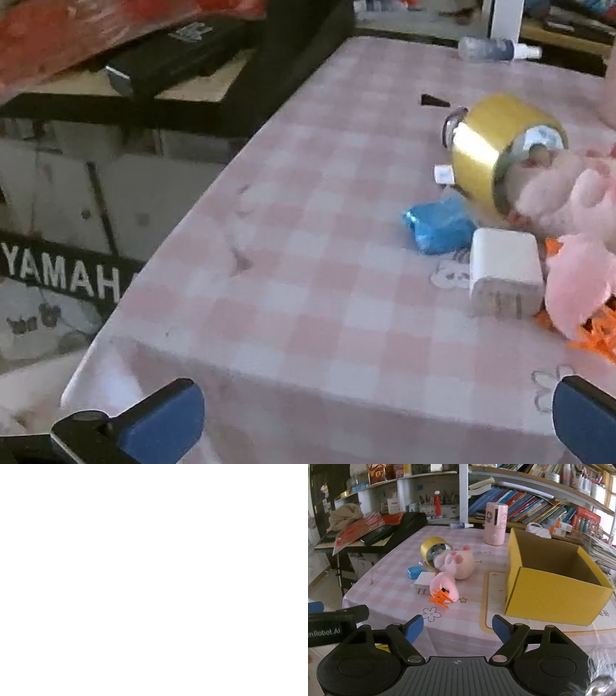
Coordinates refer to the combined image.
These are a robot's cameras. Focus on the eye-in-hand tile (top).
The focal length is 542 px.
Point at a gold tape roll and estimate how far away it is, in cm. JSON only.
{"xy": [497, 154], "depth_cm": 35.1}
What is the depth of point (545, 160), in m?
0.360
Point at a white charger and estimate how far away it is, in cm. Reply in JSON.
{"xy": [505, 271], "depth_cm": 32.0}
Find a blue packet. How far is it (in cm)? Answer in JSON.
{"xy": [436, 226], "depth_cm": 35.9}
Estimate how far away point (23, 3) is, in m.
0.694
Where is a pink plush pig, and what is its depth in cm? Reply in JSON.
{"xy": [592, 201], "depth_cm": 33.7}
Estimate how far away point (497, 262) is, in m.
0.327
